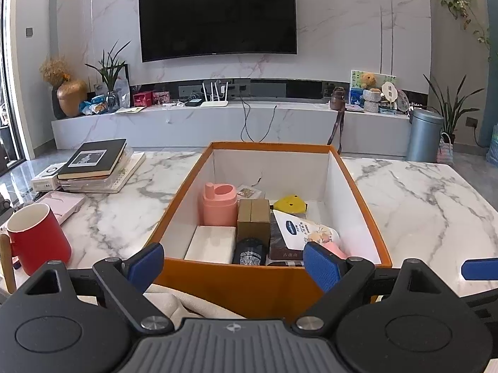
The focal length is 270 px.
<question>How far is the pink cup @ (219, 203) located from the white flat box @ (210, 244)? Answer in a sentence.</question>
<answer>It's about 59 millimetres.</answer>
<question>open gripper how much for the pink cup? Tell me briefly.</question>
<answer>50 millimetres wide.</answer>
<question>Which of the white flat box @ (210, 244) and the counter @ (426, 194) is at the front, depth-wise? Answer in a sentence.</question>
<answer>I'd say the white flat box.</answer>
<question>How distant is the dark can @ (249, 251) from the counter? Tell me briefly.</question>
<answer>Looks like 455 millimetres.</answer>
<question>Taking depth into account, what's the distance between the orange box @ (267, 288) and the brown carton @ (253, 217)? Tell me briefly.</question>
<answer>Around 153 millimetres.</answer>
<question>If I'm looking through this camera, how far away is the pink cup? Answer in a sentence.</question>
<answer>The pink cup sits about 371 millimetres away.</answer>
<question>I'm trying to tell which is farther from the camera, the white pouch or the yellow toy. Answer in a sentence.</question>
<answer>I think the yellow toy.</answer>
